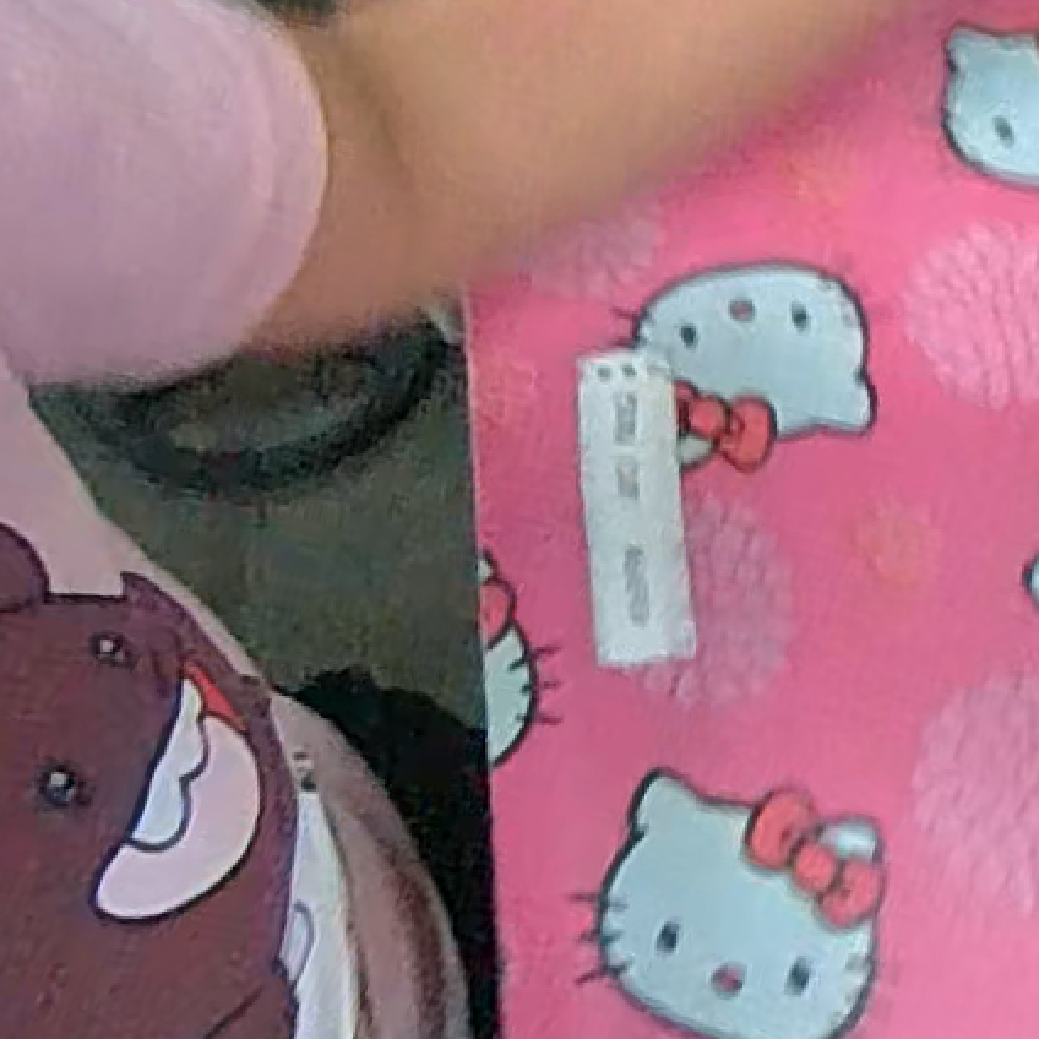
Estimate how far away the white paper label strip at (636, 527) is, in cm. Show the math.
Opposite edges: (619, 349), (646, 666)
Actual size ~ 10.3 cm
Apparent size = sqrt((646 - 619)**2 + (666 - 349)**2) = 318 px
Focal length ~ 1390 px
Depth = focal length * actual size / apparent size = 1390 * 10.3 / 318 = 45.0 cm
